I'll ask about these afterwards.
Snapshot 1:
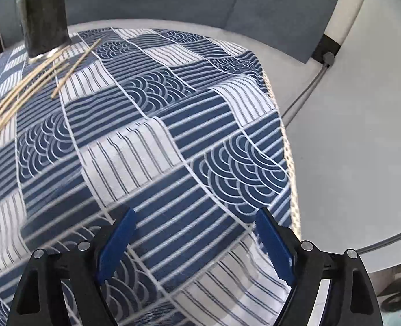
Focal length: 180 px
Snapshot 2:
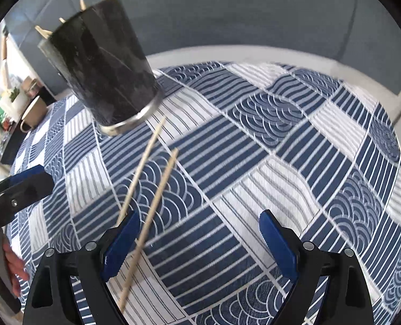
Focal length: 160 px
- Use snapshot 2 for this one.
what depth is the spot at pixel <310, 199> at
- Roughly 117 mm.
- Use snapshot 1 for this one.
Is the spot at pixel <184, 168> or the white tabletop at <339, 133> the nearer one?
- The spot at pixel <184, 168>.
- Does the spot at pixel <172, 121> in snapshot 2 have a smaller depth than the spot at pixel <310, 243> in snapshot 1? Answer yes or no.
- No.
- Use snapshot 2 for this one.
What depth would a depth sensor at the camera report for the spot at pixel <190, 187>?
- Roughly 143 mm.
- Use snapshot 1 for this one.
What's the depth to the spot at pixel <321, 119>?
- Roughly 396 mm.
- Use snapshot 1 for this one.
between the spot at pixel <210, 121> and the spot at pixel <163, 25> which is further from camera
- The spot at pixel <163, 25>.
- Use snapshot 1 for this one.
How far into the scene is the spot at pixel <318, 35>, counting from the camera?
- Roughly 293 mm.
